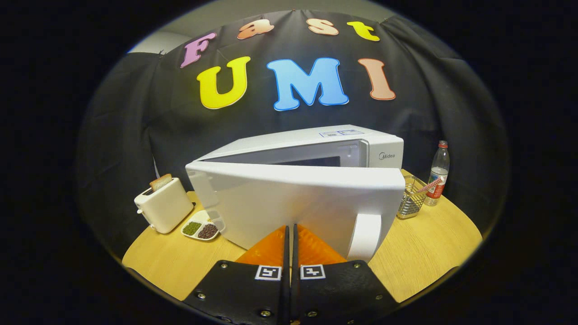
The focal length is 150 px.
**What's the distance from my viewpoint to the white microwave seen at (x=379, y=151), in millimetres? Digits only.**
195

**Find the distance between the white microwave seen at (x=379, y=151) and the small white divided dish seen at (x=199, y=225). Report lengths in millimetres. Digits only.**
531

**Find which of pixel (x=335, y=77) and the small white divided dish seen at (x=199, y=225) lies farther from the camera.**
pixel (x=335, y=77)

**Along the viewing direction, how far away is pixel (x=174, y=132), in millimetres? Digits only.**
592

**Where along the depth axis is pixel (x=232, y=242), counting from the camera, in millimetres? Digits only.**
316

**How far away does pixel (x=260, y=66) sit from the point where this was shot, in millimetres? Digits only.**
525

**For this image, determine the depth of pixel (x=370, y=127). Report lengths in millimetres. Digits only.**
608

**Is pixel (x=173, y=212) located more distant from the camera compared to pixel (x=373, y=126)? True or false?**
false

